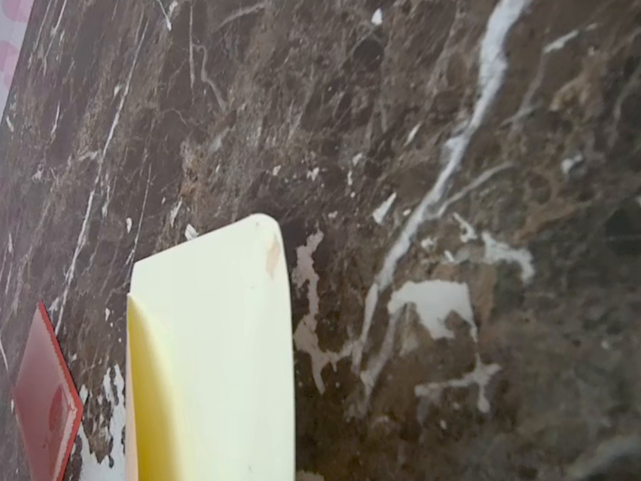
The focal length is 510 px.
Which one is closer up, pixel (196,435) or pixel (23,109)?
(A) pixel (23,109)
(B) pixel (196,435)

(B)

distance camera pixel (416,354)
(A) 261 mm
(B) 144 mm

(B)

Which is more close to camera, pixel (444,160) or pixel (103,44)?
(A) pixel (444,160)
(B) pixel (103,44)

(A)

